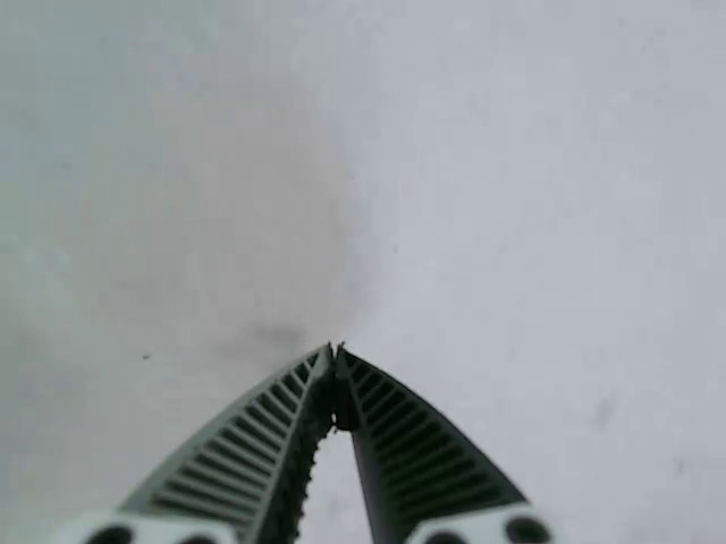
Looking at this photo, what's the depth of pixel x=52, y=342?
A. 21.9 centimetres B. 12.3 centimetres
B. 12.3 centimetres

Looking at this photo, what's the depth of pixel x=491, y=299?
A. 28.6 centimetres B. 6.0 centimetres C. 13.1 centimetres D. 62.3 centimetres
C. 13.1 centimetres

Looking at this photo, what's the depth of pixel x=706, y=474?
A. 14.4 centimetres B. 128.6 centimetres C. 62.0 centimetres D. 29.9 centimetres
A. 14.4 centimetres

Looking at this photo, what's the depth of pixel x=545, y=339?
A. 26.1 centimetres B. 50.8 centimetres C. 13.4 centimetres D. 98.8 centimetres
C. 13.4 centimetres

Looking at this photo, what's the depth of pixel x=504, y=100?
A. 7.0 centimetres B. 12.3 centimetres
B. 12.3 centimetres

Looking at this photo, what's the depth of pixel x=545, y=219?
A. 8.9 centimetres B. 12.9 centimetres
B. 12.9 centimetres

